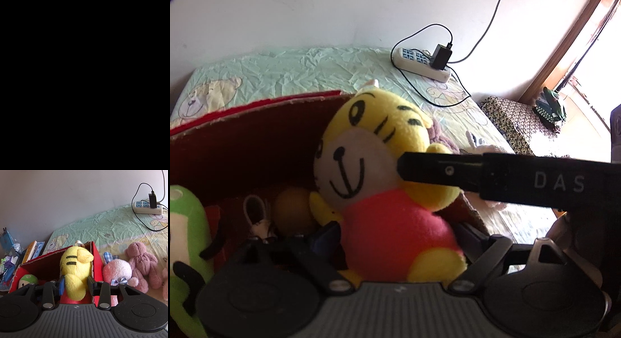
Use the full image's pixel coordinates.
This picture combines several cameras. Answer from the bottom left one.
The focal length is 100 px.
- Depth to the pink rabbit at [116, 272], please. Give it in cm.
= 20.4
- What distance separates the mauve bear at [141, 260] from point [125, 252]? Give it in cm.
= 6.6
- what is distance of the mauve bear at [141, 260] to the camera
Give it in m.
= 0.225
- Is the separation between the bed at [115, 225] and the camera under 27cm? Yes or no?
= No.
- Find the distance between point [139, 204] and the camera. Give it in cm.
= 39.7
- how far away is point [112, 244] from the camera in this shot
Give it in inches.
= 14.3
